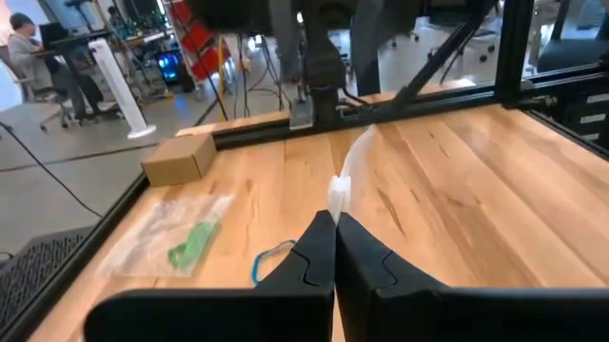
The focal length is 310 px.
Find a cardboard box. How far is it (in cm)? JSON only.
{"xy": [178, 162], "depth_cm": 56.1}
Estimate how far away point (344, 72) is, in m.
0.576
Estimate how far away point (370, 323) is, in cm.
6.1
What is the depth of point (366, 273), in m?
0.063
